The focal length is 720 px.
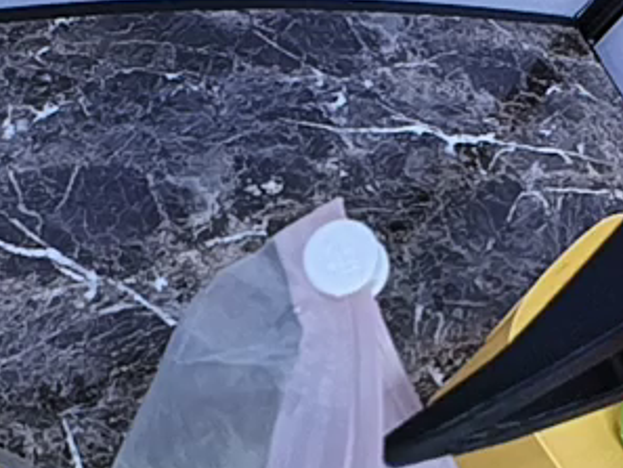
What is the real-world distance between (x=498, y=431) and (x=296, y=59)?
0.450 metres

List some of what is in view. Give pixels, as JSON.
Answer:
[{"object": "zip-top bag", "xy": [248, 437]}]

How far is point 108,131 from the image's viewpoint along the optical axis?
17.84 inches

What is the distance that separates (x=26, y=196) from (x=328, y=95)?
0.792ft

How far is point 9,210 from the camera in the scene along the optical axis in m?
0.400

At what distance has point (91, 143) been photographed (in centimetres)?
44.4

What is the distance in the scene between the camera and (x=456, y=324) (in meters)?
0.479

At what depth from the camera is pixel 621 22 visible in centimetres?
78.9

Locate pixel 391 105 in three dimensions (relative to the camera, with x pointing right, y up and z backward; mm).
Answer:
(63, 102, -566)

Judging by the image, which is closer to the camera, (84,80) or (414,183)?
(84,80)

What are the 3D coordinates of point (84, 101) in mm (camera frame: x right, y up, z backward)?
(-150, 90, -459)

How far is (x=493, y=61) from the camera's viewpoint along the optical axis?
2.151 ft

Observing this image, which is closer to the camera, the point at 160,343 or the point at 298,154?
the point at 160,343

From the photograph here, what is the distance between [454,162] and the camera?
0.559 meters

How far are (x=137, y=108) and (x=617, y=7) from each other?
0.585 metres

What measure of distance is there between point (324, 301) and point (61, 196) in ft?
1.033

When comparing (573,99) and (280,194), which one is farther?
(573,99)

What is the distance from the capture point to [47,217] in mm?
407
